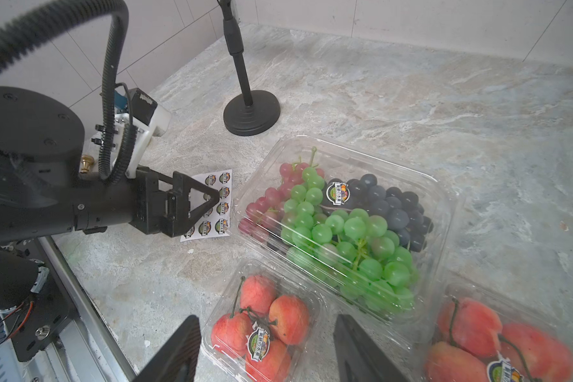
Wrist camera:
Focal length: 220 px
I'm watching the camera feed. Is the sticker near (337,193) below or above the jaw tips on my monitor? Above.
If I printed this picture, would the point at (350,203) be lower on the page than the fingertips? No.
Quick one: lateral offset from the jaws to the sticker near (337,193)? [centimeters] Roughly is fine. Right by 7 cm.
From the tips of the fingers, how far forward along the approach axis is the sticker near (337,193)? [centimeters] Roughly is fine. 13 cm.
